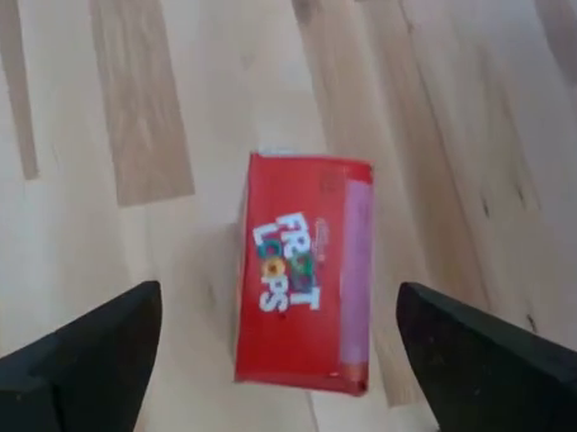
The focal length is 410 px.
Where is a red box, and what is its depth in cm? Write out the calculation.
Pixel: (304, 280)
Opposite edges: (300, 387), (310, 156)
Apparent size = √((310 − 300)² + (387 − 156)²) = 231 px
Actual size ≈ 6.7 cm
Distance = focal length × actual size / apparent size = 410 × 6.7 / 231 = 11.9 cm
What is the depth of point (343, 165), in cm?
12.4
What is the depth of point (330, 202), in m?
0.121
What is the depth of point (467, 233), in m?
0.256
